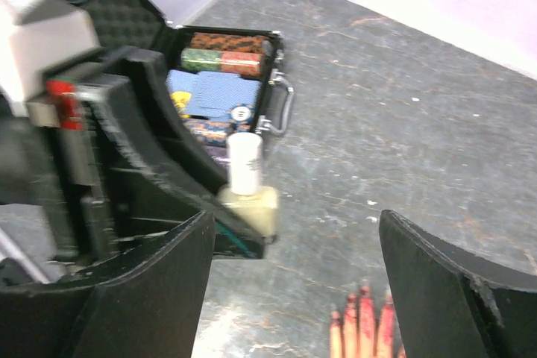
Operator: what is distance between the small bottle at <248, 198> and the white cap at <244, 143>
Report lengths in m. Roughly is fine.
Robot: Somewhere around 0.03 metres.
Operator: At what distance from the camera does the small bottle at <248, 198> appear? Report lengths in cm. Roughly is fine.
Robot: Close to 18 centimetres.
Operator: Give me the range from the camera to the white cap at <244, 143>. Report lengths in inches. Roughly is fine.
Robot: 6 inches, roughly.
